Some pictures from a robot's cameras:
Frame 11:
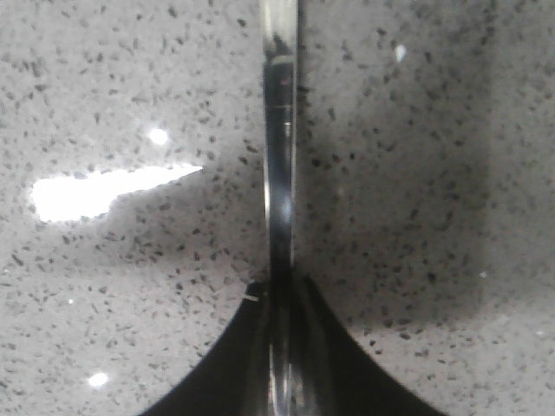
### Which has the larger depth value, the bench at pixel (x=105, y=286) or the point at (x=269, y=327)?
The bench at pixel (x=105, y=286)

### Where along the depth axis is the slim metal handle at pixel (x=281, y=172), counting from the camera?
About 4.4 inches

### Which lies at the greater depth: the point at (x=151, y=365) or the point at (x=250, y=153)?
The point at (x=151, y=365)

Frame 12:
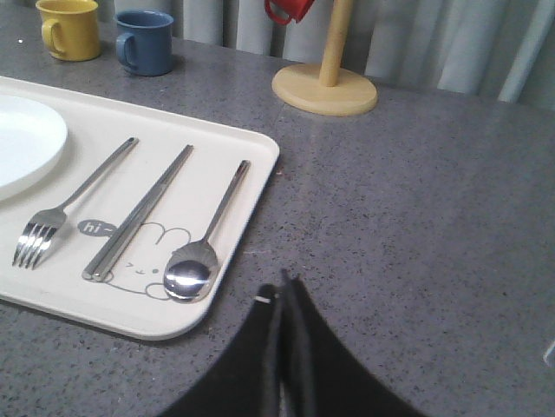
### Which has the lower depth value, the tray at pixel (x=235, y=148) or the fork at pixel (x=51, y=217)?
The fork

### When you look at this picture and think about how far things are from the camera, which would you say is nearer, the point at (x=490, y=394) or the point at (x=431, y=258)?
The point at (x=490, y=394)

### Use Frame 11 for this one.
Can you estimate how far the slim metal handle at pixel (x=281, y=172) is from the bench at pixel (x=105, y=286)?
About 2.4 inches

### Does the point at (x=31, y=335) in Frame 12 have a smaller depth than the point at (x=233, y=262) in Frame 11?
No

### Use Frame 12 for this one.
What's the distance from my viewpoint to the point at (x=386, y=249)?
About 14.2 inches

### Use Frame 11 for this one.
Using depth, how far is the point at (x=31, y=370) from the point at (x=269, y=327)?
About 3.6 inches

